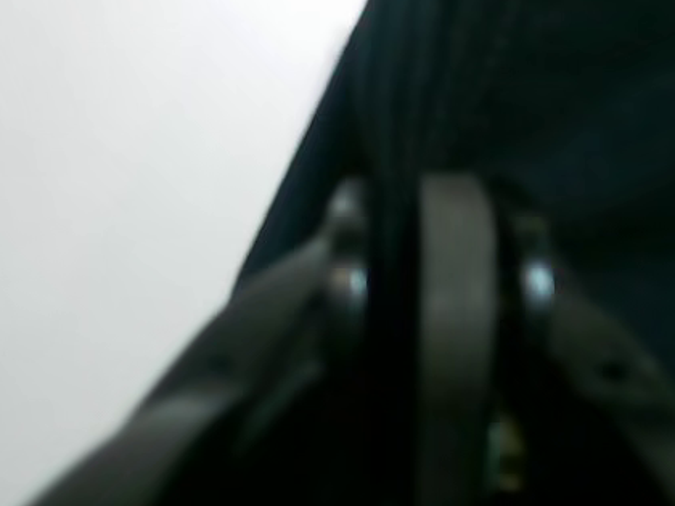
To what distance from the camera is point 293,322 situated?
0.095 meters

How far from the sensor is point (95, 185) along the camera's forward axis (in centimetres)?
14.2

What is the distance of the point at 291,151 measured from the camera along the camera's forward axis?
147 mm

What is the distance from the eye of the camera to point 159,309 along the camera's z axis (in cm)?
14.1

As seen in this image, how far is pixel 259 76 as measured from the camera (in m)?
0.148

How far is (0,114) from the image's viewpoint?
0.466 ft

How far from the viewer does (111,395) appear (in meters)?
0.139

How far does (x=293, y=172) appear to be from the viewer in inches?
5.80
